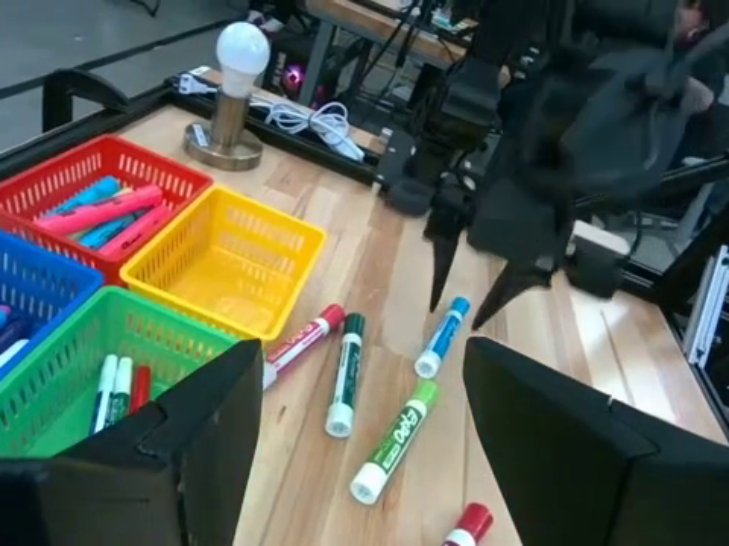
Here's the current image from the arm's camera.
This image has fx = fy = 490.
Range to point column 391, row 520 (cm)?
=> 31.6 cm
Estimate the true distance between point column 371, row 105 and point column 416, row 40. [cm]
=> 116.3 cm
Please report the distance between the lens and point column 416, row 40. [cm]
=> 174.6 cm
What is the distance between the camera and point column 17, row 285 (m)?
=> 0.313 m
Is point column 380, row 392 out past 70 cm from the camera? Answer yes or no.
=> No
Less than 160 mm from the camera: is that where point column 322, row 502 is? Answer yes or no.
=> No
